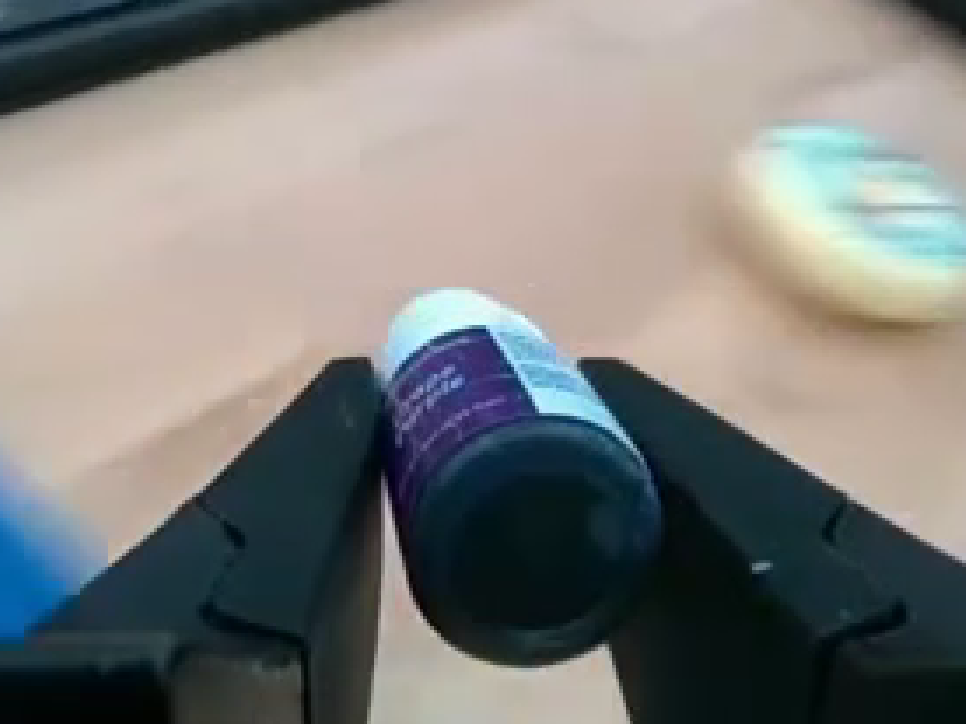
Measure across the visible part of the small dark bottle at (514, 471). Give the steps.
True size ≈ 1.8 cm
Endpoints: (390, 499), (639, 444)
Apparent size = sqrt((639 - 390)^2 + (499 - 444)^2) = 255 px
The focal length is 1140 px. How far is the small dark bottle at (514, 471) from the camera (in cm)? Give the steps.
Distance from the camera = focal length * true size / apparent size = 1140 * 1.8 / 255 = 8.0 cm
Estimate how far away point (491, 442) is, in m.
0.078
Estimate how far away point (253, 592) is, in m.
0.064
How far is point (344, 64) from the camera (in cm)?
39.4
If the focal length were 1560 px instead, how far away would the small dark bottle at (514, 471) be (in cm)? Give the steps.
Distance from the camera = focal length * true size / apparent size = 1560 * 1.8 / 255 = 11.0 cm
